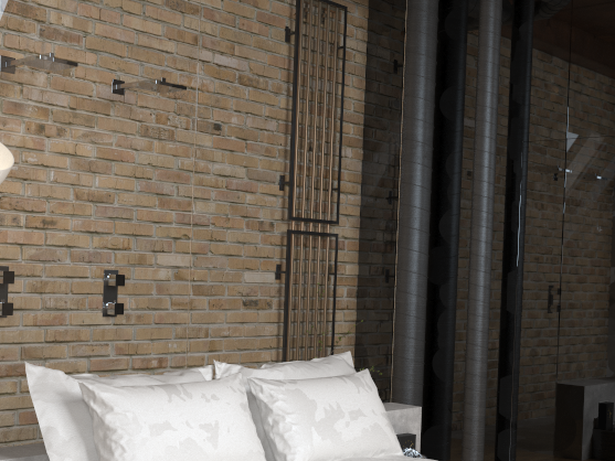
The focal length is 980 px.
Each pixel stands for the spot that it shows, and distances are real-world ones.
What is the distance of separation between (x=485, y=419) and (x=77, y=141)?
9.92ft

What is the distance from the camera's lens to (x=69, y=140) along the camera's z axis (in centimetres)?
381

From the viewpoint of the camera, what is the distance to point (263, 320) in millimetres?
4535

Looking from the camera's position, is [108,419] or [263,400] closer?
[108,419]

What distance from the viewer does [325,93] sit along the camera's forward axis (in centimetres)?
484

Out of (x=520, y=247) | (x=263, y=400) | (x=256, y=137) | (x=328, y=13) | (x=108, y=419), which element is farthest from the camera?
(x=520, y=247)

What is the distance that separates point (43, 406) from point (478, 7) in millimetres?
3863

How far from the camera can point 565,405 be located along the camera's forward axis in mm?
5464

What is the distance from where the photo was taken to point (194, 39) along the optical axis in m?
4.25

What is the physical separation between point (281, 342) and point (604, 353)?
1.91m

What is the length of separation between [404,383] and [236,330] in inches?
73.1

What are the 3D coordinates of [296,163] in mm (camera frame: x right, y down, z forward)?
(-50, -317, 4696)

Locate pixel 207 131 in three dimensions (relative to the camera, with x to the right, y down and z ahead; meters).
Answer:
(-0.43, -0.43, 4.30)

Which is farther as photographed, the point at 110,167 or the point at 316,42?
the point at 316,42

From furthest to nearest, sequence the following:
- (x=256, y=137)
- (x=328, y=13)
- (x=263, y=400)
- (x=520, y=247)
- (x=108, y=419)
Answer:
(x=520, y=247) → (x=328, y=13) → (x=256, y=137) → (x=263, y=400) → (x=108, y=419)

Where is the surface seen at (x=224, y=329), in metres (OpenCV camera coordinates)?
(-0.37, 0.44, 4.36)

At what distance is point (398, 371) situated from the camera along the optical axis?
599 centimetres

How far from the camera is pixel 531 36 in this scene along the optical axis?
19.0 ft

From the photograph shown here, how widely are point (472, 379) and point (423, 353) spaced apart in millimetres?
474

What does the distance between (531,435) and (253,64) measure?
2723mm

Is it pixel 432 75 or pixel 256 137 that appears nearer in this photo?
pixel 256 137

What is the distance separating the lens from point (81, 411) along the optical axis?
3.41 m

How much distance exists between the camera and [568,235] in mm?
5526
